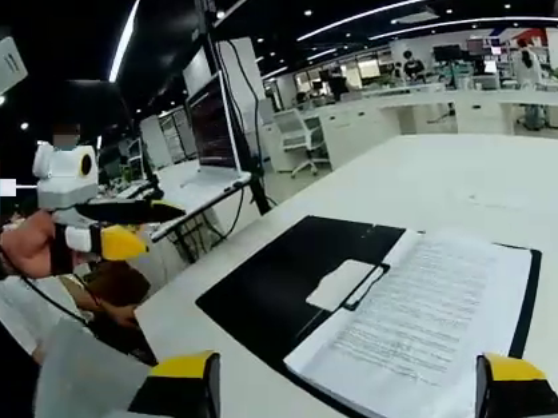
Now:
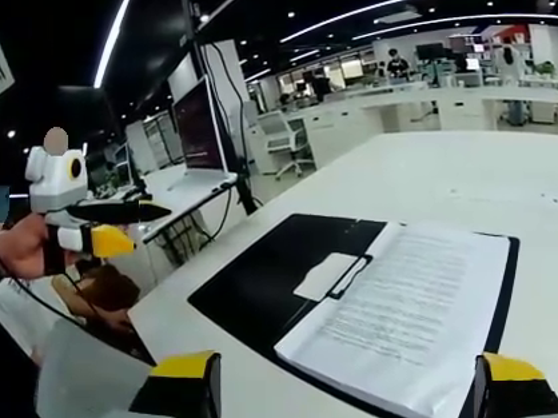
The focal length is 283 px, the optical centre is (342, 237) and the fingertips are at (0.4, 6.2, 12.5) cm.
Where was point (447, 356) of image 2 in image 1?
[465, 377]
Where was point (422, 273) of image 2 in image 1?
[441, 285]
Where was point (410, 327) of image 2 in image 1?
[427, 345]
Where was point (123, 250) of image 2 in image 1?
[133, 252]
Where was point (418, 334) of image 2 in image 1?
[435, 353]
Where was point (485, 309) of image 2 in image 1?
[505, 326]
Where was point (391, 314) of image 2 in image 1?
[408, 330]
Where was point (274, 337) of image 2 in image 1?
[284, 348]
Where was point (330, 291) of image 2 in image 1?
[344, 302]
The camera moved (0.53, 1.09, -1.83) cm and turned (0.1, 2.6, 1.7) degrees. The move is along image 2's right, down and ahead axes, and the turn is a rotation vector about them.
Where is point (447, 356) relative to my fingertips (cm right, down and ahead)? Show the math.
Same point in image 1: (465, 377)
Lens distortion: too large to triangulate
Estimated depth ≈ 24.6 cm
Right of the camera ≈ 10.4 cm
Down from the camera ≈ 11.6 cm
From the fingertips = (right, down, depth) − fingertips = (10.4, 11.6, 24.6) − (0.4, 6.2, 12.5) = (10.0, 5.4, 12.1) cm
Is that point where the fingertips would close? no
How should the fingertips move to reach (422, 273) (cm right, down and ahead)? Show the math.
Same point in image 1: (441, 285)
Lens distortion: small
Without the rotation = (441, 285) rotated by (-0.1, -2.6, -1.7) degrees = (428, 282)
Parallax in y = 282 − 273 = 9 px, too small to triangulate
Estimated depth ≈ 36.6 cm
Right of the camera ≈ 10.8 cm
Down from the camera ≈ 4.7 cm
From the fingertips = (right, down, depth) − fingertips = (10.8, 4.7, 36.6) − (0.4, 6.2, 12.5) = (10.4, -1.5, 24.1) cm
Is that point where the fingertips would close? no
